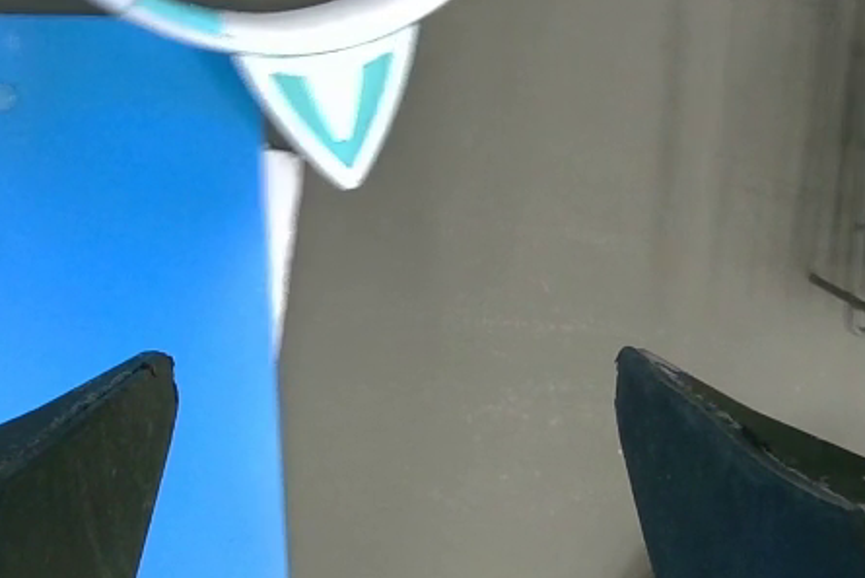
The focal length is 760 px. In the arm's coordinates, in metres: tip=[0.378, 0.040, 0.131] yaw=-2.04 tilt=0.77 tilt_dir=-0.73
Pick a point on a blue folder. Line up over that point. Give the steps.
Blue folder: pixel (8, 203)
Where the gripper would land: (315, 287)
Gap right in the image ≈ -0.092 m
Gap up in the image ≈ 0.031 m
Image right, in the arm's axes = (cos(yaw), sin(yaw)) = (cos(-2.04), sin(-2.04)) = (-0.452, -0.892)
Image up, in the arm's axes = (-sin(yaw), cos(yaw)) = (0.892, -0.452)
Move = gap right * image right + gap up * image up = -0.092 * (-0.452, -0.892) + 0.031 * (0.892, -0.452) = (0.069, 0.068) m
Goal = tip + move = (0.378, 0.040) + (0.069, 0.068) = (0.447, 0.108) m
Distance to move = sqrt(0.069^2 + 0.068^2) = 0.097 m
Already lined up (within 0.02 m)? 0.097 >= 0.02, so no
